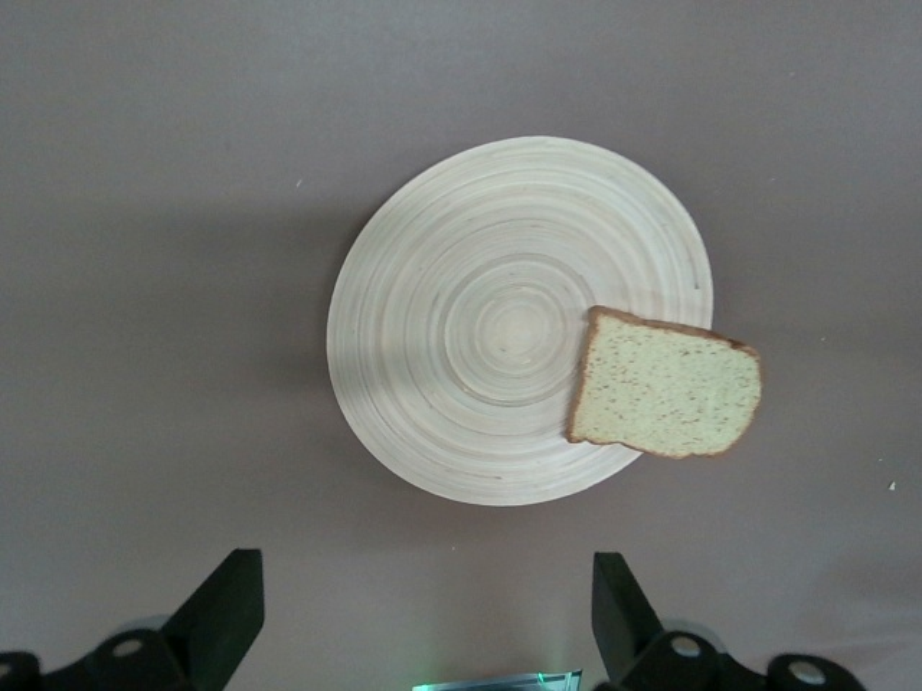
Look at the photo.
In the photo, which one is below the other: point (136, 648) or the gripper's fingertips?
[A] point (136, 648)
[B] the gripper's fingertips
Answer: A
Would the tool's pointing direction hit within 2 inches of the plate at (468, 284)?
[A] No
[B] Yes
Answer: A
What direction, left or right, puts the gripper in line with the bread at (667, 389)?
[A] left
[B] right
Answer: B
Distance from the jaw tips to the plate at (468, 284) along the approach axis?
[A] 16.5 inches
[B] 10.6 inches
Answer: B
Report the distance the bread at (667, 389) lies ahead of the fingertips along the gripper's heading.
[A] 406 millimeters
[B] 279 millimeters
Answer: B
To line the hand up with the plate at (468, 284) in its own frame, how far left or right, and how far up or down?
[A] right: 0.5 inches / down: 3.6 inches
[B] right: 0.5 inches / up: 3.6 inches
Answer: B
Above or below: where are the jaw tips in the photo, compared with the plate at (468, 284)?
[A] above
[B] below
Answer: B
